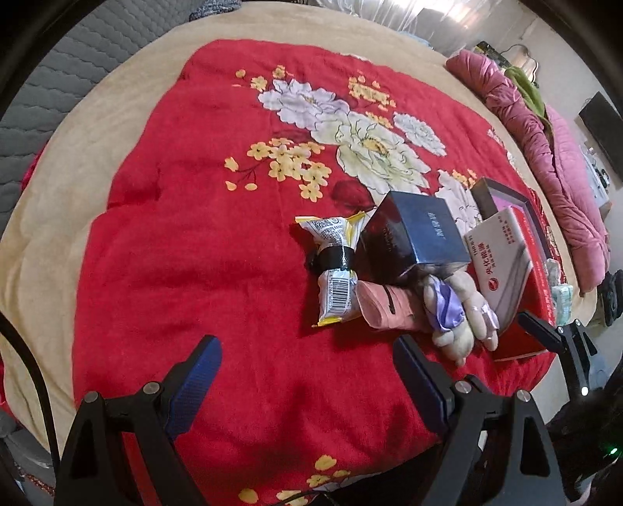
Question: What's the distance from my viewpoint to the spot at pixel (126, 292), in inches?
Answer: I'd estimate 6.2 in.

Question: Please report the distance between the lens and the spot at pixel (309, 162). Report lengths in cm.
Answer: It's about 25.2 cm away.

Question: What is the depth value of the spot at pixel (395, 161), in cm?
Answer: The depth is 28.8 cm.

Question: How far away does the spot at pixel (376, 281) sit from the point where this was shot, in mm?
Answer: Its depth is about 226 mm.

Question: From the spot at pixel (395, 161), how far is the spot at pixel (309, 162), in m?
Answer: roughly 0.127 m

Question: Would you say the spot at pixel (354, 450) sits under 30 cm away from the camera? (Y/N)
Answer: Y.

